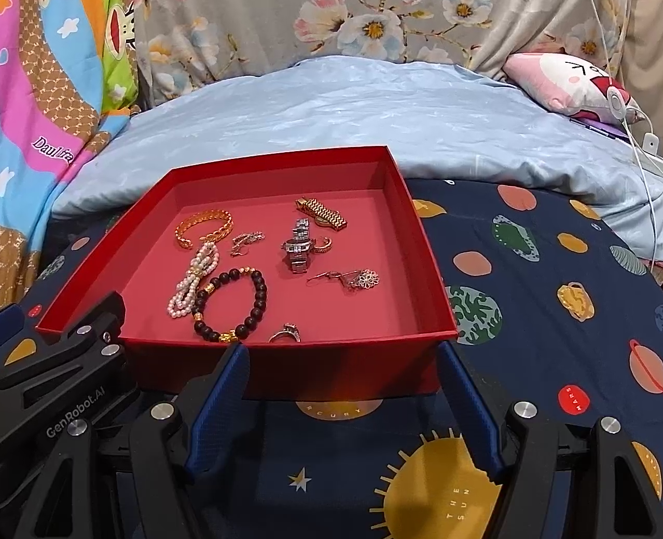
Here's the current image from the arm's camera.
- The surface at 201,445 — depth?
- ~6.7 cm
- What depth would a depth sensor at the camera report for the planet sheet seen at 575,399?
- ~13.0 cm
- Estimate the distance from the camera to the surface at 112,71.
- ~64.7 cm
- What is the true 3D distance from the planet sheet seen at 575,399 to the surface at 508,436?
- ~11.6 cm
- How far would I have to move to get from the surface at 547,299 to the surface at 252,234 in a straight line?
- ~24.5 cm
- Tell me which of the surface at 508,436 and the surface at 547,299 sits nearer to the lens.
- the surface at 508,436
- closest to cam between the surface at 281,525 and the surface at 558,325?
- the surface at 281,525
